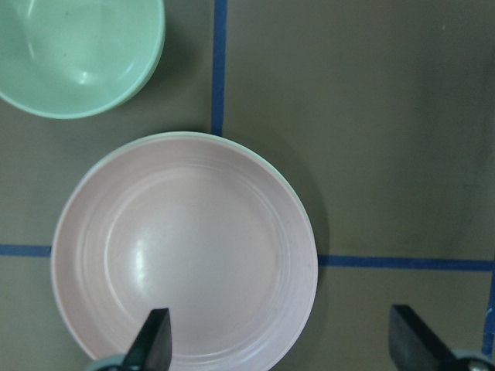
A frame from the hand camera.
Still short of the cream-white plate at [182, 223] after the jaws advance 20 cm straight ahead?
No
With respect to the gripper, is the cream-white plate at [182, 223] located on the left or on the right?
Left, that's it.
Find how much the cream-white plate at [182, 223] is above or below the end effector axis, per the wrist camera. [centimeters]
Move 1.1 cm up.
